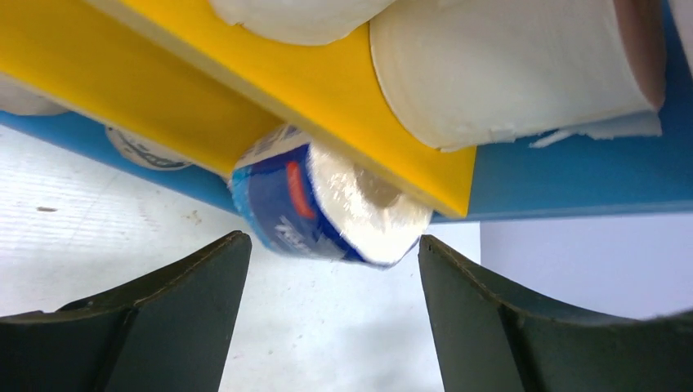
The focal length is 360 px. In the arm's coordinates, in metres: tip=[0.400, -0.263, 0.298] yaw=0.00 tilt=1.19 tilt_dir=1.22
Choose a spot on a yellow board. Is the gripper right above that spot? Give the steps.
Yellow board: pixel (311, 82)
Spot straight below the gripper: (161, 249)
Offset right in the image ≈ -0.009 m, ignoring height (the point only appears right of the landing spot because of the viewpoint)
Offset up in the image ≈ 0.071 m
Image right, in the arm's axes = (cos(yaw), sin(yaw)) = (cos(0.00), sin(0.00)) = (1.000, 0.000)
Image up, in the arm's axes = (-sin(yaw), cos(yaw)) = (0.000, 1.000)
Move = offset right * image right + offset up * image up = -0.009 * (1.000, 0.000) + 0.071 * (0.000, 1.000) = (-0.009, 0.071) m
Goal = tip + move = (0.400, -0.263) + (-0.009, 0.071) = (0.391, -0.192) m
Length of the move = sqrt((-0.009)^2 + 0.071^2) = 0.072 m
Lined up (within 0.02 m)? 0.072 >= 0.02, so no
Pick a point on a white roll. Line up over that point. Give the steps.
White roll: pixel (501, 69)
Spot straight below the gripper: (161, 249)
Offset right in the image ≈ 0.041 m
Offset up in the image ≈ 0.070 m
Image right, in the arm's axes = (cos(yaw), sin(yaw)) = (cos(0.00), sin(0.00)) = (1.000, 0.000)
Image up, in the arm's axes = (-sin(yaw), cos(yaw)) = (0.000, 1.000)
Move = offset right * image right + offset up * image up = 0.041 * (1.000, 0.000) + 0.070 * (0.000, 1.000) = (0.041, 0.070) m
Goal = tip + move = (0.400, -0.263) + (0.041, 0.070) = (0.441, -0.193) m
Length of the move = sqrt(0.041^2 + 0.070^2) = 0.081 m
Lined up to begin with (within 0.02 m)? 0.081 >= 0.02, so no
